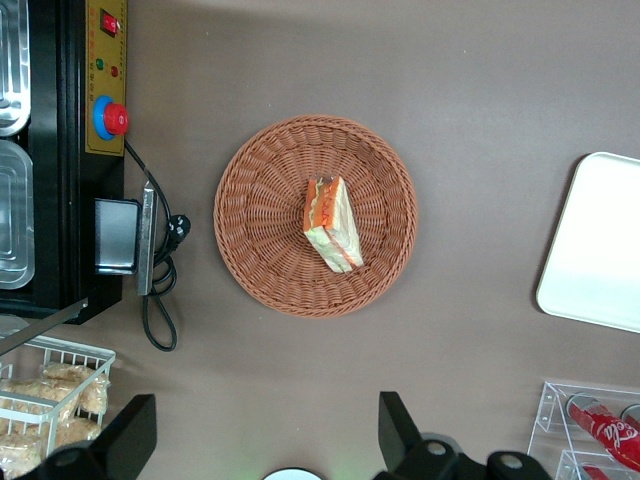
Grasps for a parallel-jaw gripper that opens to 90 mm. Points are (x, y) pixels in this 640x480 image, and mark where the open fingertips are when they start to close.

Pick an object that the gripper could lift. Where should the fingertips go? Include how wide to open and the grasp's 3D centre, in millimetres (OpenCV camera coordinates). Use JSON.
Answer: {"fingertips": [[133, 240], [177, 239]], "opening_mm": 64, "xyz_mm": [-242, -7, 558]}

